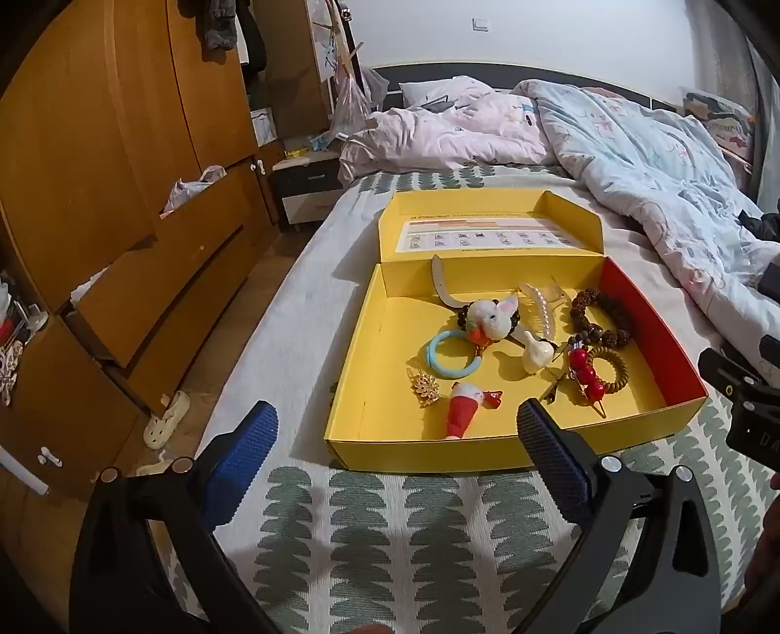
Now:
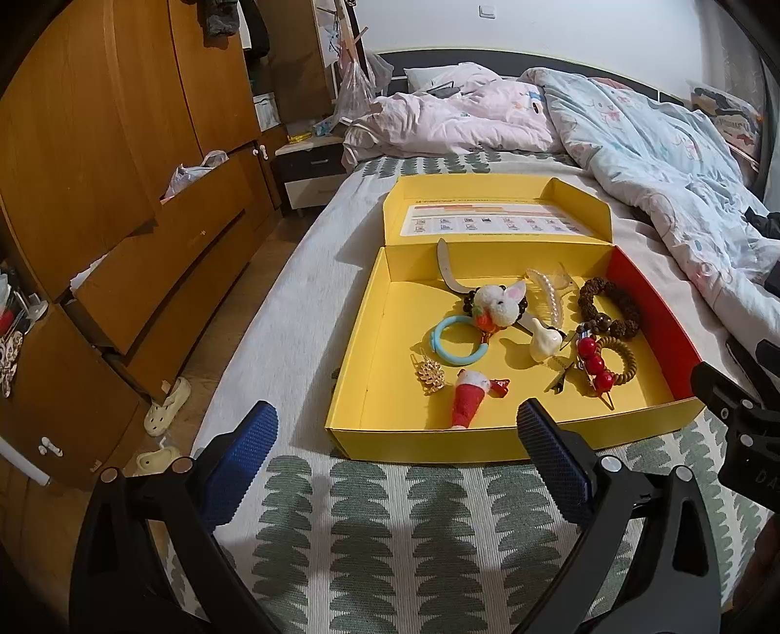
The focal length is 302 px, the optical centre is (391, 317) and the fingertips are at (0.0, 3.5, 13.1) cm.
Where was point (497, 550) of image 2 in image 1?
[493, 556]
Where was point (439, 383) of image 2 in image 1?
[434, 395]
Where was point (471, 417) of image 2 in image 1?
[465, 428]
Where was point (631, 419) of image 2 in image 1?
[624, 426]
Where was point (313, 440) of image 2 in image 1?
[312, 452]
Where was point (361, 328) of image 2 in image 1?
[358, 343]
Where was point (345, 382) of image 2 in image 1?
[343, 395]
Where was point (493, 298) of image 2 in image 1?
[486, 312]
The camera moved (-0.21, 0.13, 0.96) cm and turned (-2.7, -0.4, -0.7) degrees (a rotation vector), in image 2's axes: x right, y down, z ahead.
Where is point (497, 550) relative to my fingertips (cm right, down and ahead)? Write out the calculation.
Match in image 1: (493, 556)
Lens distortion: too large to triangulate
Depth by eye: about 16.4 cm
Right of the camera: about 7.9 cm
Down from the camera: about 17.2 cm
From the fingertips = (right, down, depth) - fingertips = (7.9, 17.2, 16.4) - (0.0, 3.5, 13.1) = (7.9, 13.7, 3.3) cm
Would closing now pinch that exact spot? no
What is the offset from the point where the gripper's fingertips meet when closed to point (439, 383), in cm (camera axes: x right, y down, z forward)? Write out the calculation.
Match in image 1: (434, 395)
Lens distortion: small
Corrected for the turn = (434, 395) rotated by (2.7, 0.4, 0.7) degrees = (435, 381)
Shift in x = 435 - 439 = -4 px, too small to triangulate
Depth by eye: about 26.9 cm
Right of the camera = (x - centre x) * depth / focal length = (439 - 391) * 26.9 / 302 = 4.3 cm
Down from the camera = (y - centre y) * depth / focal length = (383 - 317) * 26.9 / 302 = 5.9 cm
From the fingertips = (right, down, depth) - fingertips = (4.3, 5.9, 26.9) - (0.0, 3.5, 13.1) = (4.3, 2.4, 13.8) cm
Would closing now pinch that exact spot? no
